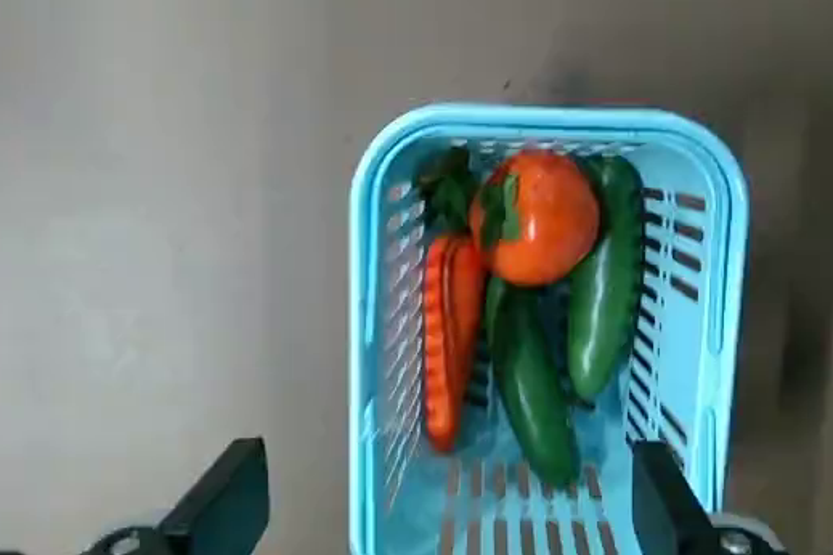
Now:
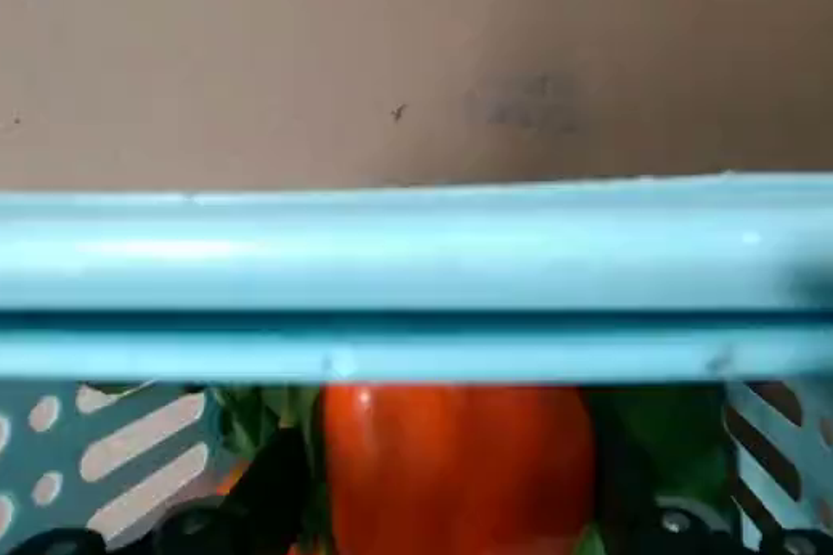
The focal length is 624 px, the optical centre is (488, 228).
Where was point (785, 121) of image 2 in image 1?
[670, 98]
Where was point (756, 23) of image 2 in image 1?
[661, 57]
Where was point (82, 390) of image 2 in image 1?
[410, 185]
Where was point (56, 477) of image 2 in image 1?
[406, 213]
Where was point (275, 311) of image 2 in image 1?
[567, 126]
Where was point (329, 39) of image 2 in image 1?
[480, 52]
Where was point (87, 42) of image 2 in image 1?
[366, 45]
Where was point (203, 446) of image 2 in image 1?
[422, 226]
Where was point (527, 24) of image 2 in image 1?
[567, 51]
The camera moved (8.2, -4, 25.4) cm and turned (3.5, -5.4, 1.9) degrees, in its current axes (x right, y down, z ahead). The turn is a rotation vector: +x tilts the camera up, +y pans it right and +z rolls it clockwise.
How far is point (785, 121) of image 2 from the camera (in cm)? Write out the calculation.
Same point in image 1: (670, 98)
Lens distortion: small
Without the rotation = (670, 98) rotated by (-3.5, 5.4, -1.9) degrees = (729, 127)
Disparity in x = 729 - 785 = -56 px
Pixels from centre = 729 - 488 = 241 px
Depth = (focal length * move right - pixels from centre * move ahead) / disparity = (624 * 8.2 - 241 * 25.4) / (-56) = (5116.8 - 6121.4) / (-56) = -1004.6 / (-56) = 17.9 cm
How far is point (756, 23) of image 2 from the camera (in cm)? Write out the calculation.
Same point in image 1: (661, 57)
Lens distortion: small
Without the rotation = (661, 57) rotated by (-3.5, 5.4, -1.9) degrees = (718, 86)
Disparity in y = 86 - 23 = 63 px
Pixels from centre = 86 - 228 = -142 px
Depth = (focal length * move down - pixels from centre * move ahead) / disparity = (624 * (-4) - (-142) * 25.4) / 63 = (-2496 - (-3606.8)) / 63 = 1110.8 / 63 = 17.6 cm
